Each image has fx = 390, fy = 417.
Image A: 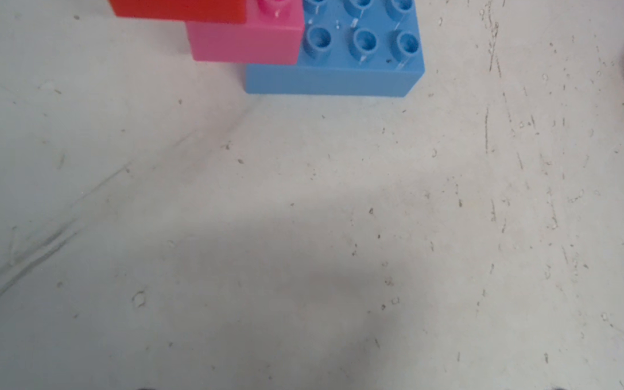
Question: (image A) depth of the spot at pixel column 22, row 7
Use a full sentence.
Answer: From the lens, the spot at pixel column 22, row 7 is about 13.8 cm away.

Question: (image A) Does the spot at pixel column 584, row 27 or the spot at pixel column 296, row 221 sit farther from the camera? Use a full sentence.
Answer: Of the spot at pixel column 584, row 27 and the spot at pixel column 296, row 221, the more remote from the camera is the spot at pixel column 584, row 27.

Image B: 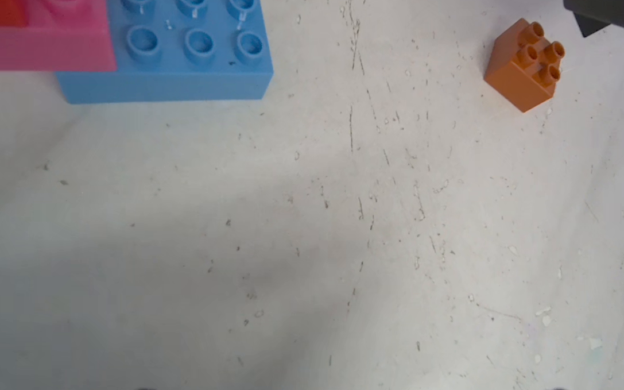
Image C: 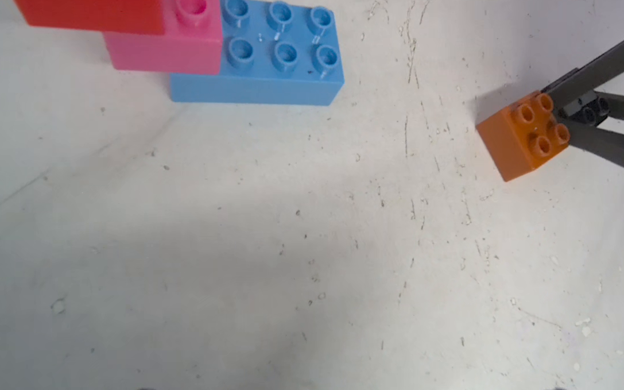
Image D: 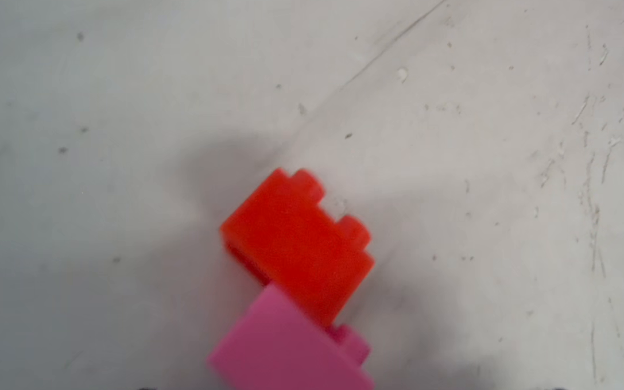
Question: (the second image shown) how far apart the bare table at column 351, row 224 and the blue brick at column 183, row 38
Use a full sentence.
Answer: The bare table at column 351, row 224 and the blue brick at column 183, row 38 sit about 8.6 cm from each other.

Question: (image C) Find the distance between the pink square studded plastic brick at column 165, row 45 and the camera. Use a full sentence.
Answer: Along the camera's viewing axis, the pink square studded plastic brick at column 165, row 45 is 11.9 cm out.

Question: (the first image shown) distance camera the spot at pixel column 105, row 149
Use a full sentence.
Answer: The camera sees the spot at pixel column 105, row 149 at a depth of 13.3 cm.

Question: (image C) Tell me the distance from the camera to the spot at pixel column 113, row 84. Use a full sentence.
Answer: The picture puts the spot at pixel column 113, row 84 at a depth of 14.7 cm.

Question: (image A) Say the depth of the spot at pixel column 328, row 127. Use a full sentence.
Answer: Along the camera's viewing axis, the spot at pixel column 328, row 127 is 14.7 cm out.

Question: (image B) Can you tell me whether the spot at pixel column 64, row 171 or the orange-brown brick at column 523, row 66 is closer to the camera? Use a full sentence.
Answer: Comparing how far the spot at pixel column 64, row 171 and the orange-brown brick at column 523, row 66 are from the camera, the nearer is the spot at pixel column 64, row 171.

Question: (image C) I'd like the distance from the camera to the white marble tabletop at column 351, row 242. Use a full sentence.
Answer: The white marble tabletop at column 351, row 242 sits 15.8 cm from the camera.

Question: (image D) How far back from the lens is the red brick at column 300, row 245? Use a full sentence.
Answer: Along the camera's viewing axis, the red brick at column 300, row 245 is 9.2 cm out.

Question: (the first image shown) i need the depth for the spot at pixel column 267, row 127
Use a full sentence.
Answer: In camera coordinates, the spot at pixel column 267, row 127 has a depth of 14.3 cm.

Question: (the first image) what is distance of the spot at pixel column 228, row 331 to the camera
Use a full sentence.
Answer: The picture puts the spot at pixel column 228, row 331 at a depth of 12.7 cm.

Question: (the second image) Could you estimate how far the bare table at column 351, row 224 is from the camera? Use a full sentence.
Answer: Seen from the camera, the bare table at column 351, row 224 lies at a depth of 15.6 cm.

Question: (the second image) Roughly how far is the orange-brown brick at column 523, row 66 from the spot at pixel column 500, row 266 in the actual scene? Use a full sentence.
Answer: The spot at pixel column 500, row 266 lies at a distance from the orange-brown brick at column 523, row 66 of about 9.6 cm.

